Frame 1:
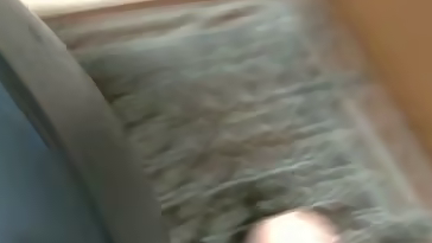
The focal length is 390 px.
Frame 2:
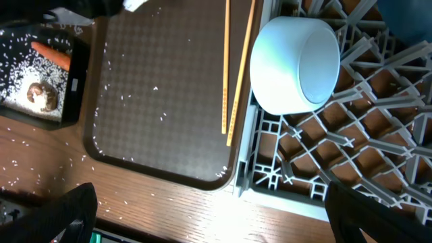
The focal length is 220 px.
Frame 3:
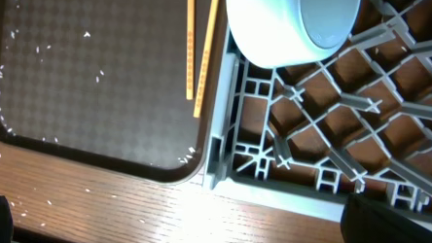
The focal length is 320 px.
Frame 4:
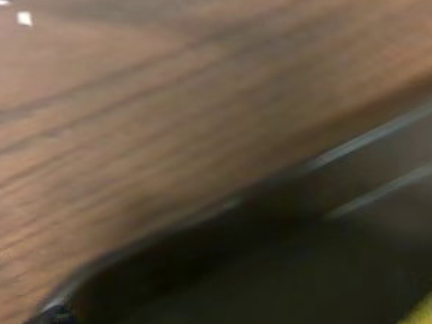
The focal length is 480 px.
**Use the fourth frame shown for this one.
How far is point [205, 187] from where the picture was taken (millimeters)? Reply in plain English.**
The estimated depth of point [205, 187] from the camera is 149 mm.

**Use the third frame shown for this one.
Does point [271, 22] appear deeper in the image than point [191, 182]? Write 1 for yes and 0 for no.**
0

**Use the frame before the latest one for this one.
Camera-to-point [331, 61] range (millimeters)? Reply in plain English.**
Point [331, 61] appears at a camera distance of 310 mm.

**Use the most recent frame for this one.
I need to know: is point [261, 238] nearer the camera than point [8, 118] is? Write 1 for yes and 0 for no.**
1

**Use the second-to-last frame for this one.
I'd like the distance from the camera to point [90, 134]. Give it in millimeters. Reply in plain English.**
The estimated depth of point [90, 134] from the camera is 368 mm.

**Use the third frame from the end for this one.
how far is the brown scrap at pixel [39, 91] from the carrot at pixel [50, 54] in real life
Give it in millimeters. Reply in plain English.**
The straight-line distance between the carrot at pixel [50, 54] and the brown scrap at pixel [39, 91] is 76 mm.

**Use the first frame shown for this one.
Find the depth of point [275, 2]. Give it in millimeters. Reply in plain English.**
Looking through the camera, point [275, 2] is about 625 mm away.

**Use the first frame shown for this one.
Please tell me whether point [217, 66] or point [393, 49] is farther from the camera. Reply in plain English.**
Of point [217, 66] and point [393, 49], the one sitting further away is point [393, 49].

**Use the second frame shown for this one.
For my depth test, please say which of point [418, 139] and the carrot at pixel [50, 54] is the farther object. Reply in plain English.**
Between point [418, 139] and the carrot at pixel [50, 54], the object deeper in the scene is the carrot at pixel [50, 54].

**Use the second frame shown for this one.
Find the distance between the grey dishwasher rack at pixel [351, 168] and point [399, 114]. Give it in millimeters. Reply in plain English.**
The straight-line distance between the grey dishwasher rack at pixel [351, 168] and point [399, 114] is 95 mm.

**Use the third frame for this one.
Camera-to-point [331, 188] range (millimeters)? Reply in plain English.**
The depth of point [331, 188] is 329 mm.

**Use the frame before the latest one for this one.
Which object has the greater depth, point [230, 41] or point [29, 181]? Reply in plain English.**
Of the two, point [230, 41] and point [29, 181], the farther is point [29, 181].

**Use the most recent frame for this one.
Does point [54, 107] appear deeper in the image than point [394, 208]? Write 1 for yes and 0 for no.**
1

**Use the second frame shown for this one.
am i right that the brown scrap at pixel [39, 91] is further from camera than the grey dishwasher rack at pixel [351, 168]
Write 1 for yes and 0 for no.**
1

